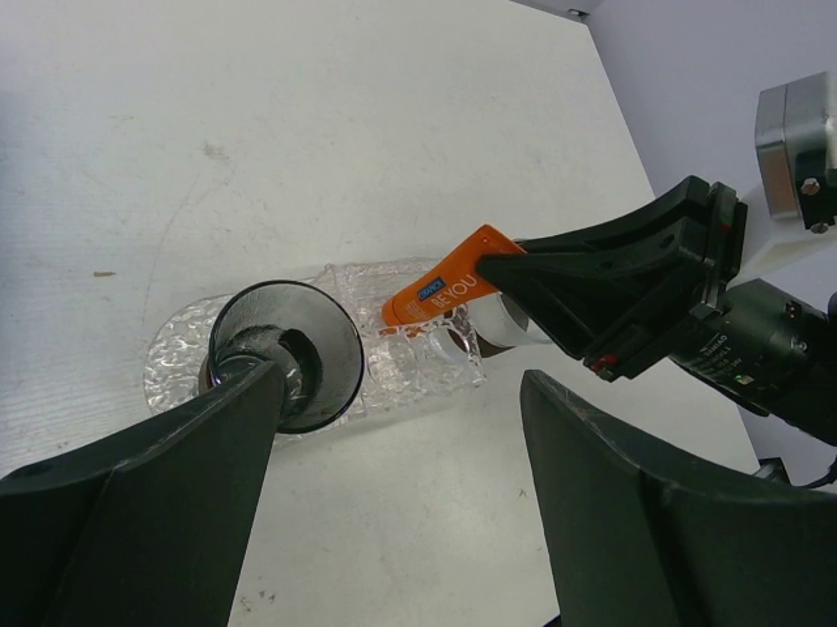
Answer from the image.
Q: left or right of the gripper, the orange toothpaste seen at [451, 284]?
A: Right
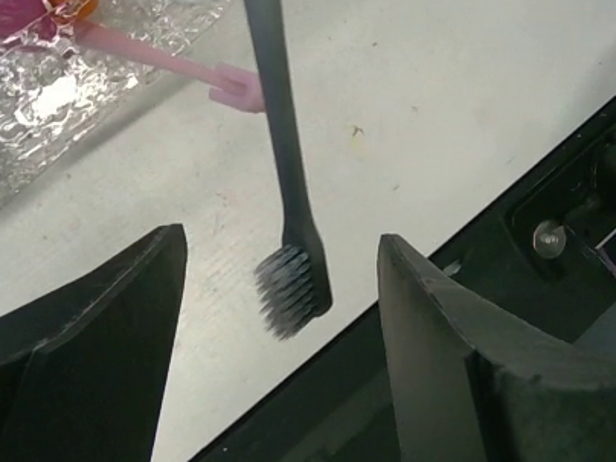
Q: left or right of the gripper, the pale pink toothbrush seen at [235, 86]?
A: Left
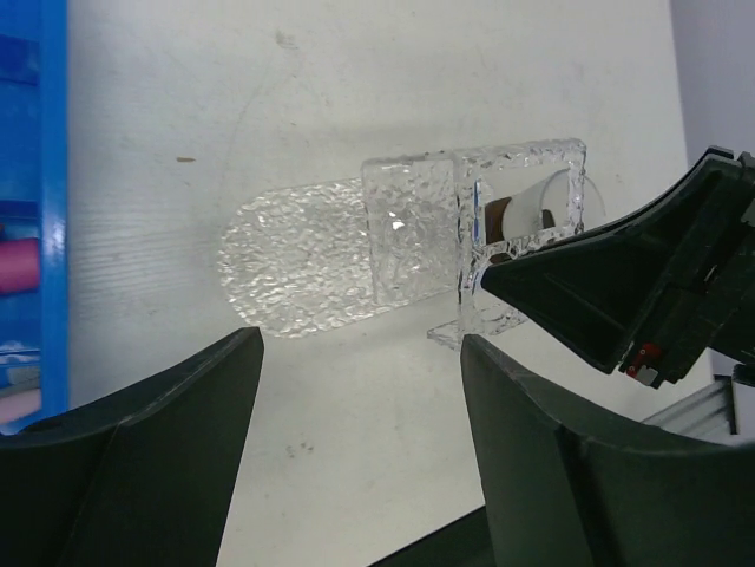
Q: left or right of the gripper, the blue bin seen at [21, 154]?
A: Left
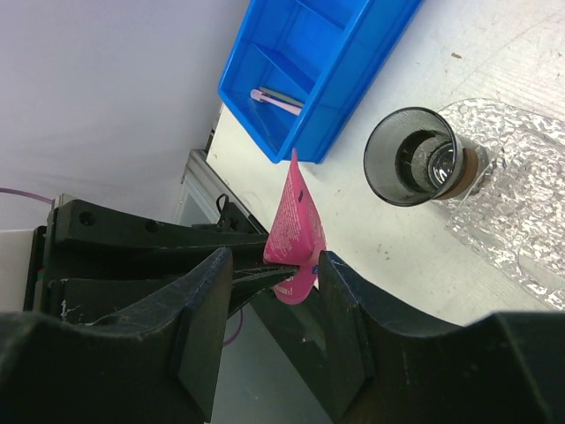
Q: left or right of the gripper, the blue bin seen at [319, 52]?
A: Right
